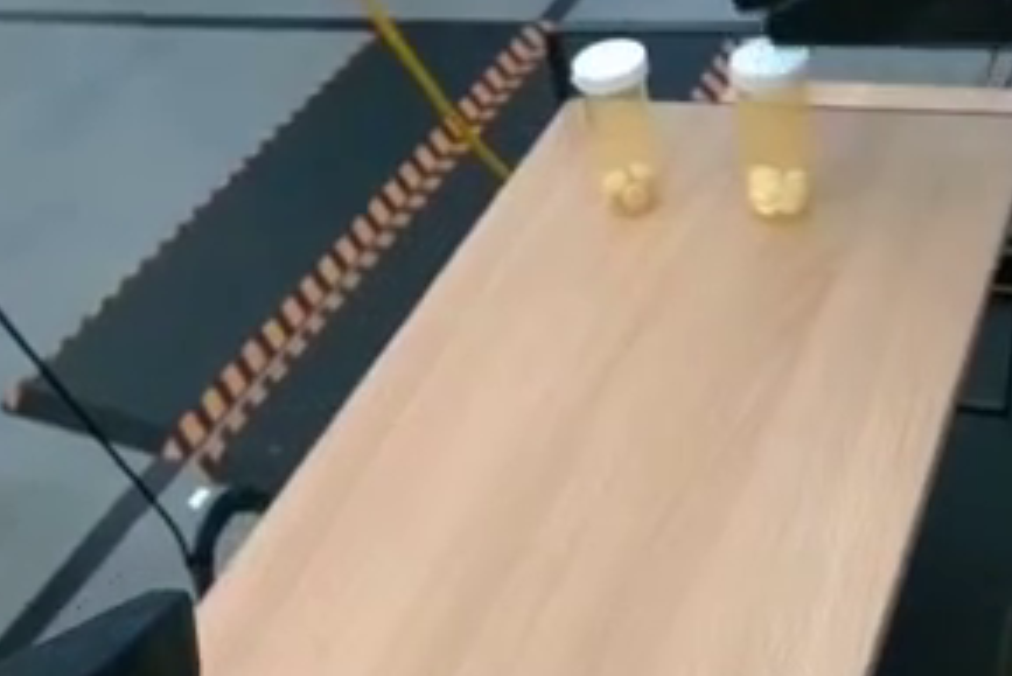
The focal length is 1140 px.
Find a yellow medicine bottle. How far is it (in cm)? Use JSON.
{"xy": [607, 64], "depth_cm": 40.3}
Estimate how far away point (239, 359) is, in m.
2.12
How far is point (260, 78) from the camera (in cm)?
295.9
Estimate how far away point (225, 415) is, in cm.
201.9
